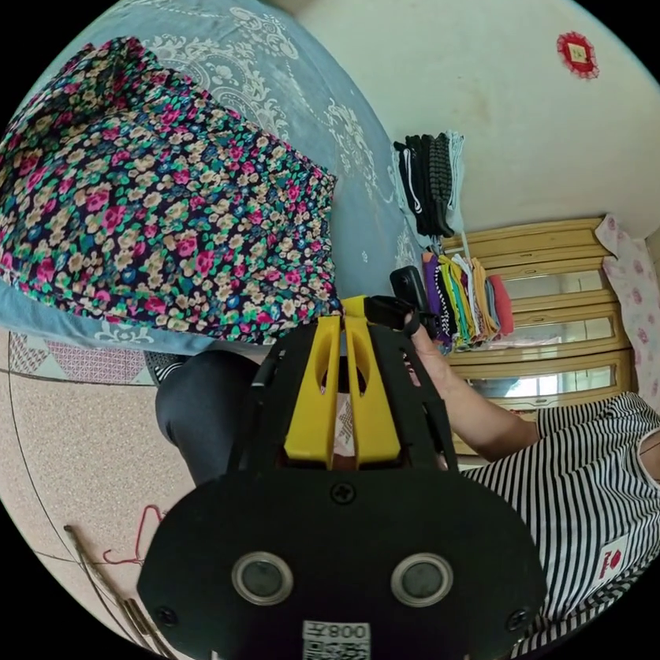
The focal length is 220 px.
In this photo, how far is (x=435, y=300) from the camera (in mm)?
1160

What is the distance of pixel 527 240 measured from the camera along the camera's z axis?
5.198ft

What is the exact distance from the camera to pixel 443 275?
1139 millimetres

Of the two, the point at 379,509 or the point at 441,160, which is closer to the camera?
the point at 379,509

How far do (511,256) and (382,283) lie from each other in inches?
83.68

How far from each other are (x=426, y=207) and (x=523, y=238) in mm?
1608

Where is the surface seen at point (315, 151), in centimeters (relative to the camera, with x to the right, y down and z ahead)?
(-4.4, -44.3, 44.7)

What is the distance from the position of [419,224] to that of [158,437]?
1.665m

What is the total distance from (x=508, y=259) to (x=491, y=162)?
3.841 feet

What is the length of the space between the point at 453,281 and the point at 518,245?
147.0 cm

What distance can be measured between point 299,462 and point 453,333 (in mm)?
1327

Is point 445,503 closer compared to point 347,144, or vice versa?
point 445,503

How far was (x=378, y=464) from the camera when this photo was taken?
6.1cm

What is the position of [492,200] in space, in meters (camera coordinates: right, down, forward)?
(1.390, -1.118, 1.392)

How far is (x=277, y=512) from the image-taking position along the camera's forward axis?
0.044 m

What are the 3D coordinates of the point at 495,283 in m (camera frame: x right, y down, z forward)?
(1.300, -0.363, 1.423)

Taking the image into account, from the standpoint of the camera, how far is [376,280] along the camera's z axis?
64.5cm

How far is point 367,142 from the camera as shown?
0.758 meters

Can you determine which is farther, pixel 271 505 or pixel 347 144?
pixel 347 144

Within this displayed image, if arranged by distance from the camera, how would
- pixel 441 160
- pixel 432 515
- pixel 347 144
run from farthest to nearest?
pixel 441 160 > pixel 347 144 > pixel 432 515

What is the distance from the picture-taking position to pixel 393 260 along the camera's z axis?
0.799 m

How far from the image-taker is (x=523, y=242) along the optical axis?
1.621 metres

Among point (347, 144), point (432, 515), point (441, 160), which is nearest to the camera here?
point (432, 515)
